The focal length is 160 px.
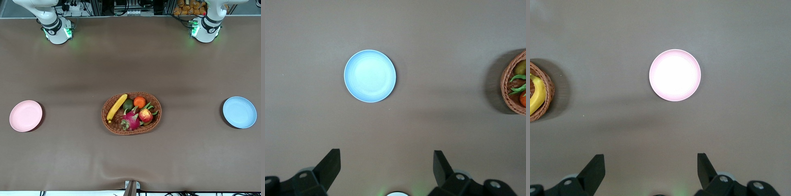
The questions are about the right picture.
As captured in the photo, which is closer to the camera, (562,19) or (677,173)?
(562,19)

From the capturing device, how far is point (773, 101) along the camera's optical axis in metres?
0.64

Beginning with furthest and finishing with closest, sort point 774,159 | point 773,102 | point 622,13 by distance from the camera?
point 774,159 → point 773,102 → point 622,13

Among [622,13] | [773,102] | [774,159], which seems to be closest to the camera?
[622,13]

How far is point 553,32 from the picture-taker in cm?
60.6

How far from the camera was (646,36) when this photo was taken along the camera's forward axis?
1.976 ft

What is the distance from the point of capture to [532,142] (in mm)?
685

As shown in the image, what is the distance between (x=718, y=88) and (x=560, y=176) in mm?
797

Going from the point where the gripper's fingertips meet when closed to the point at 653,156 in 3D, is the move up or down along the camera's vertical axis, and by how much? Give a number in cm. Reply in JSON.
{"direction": "down", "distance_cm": 19.2}

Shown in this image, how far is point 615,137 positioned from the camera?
674 millimetres

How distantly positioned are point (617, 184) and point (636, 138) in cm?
24.4

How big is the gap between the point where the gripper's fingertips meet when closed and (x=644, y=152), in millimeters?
552

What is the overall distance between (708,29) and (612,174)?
2.392 feet

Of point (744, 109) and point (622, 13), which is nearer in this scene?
point (622, 13)

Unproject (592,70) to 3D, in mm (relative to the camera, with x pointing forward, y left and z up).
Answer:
(628, 277, 114)

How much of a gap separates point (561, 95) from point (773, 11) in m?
0.89

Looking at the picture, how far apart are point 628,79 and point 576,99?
0.766 feet

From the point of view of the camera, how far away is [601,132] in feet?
2.20

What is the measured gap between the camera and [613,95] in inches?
25.32

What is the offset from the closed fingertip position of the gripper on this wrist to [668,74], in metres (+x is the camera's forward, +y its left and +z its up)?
(0.453, -0.039, 0.152)

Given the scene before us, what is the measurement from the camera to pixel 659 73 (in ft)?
2.02

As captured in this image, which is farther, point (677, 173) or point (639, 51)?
point (677, 173)

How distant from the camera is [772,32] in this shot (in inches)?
23.22

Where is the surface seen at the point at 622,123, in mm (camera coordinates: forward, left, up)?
(662, 163, -103)

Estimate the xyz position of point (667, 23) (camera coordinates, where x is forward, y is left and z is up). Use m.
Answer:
(0.593, -0.023, 0.282)

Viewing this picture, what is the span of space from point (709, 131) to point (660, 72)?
1.038 ft

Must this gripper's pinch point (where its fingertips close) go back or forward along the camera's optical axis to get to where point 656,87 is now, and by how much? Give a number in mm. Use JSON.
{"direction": "forward", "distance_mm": 456}
